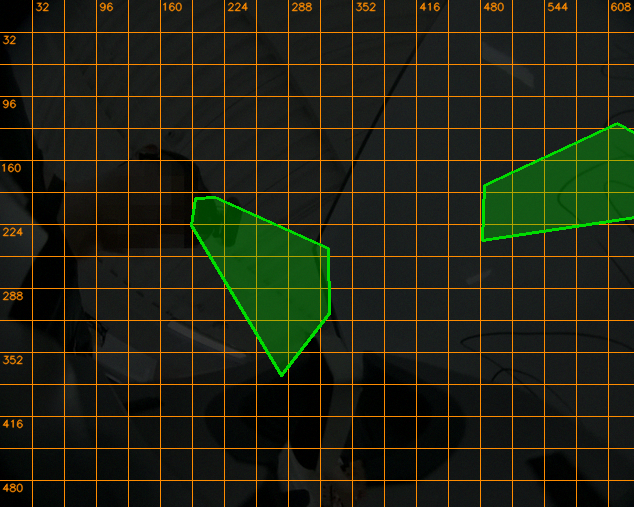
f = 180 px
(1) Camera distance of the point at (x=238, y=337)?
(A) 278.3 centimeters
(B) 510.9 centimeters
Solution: (A) 278.3 centimeters
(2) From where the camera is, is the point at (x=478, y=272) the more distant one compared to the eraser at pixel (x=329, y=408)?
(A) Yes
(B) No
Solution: (A) Yes
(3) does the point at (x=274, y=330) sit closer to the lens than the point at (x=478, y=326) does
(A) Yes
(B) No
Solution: (B) No
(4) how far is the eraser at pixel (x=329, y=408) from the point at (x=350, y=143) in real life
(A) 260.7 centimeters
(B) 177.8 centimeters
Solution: (B) 177.8 centimeters
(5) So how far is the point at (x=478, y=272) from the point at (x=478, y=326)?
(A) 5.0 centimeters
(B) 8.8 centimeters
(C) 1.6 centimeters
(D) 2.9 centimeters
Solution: (A) 5.0 centimeters
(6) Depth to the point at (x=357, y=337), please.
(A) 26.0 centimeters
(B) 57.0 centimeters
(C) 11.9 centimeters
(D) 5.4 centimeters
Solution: (A) 26.0 centimeters
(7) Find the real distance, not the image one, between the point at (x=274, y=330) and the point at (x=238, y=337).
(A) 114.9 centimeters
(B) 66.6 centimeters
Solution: (B) 66.6 centimeters
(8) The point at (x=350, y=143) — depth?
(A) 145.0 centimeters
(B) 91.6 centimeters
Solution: (A) 145.0 centimeters
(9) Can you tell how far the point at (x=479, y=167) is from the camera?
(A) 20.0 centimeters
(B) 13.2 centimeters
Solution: (B) 13.2 centimeters
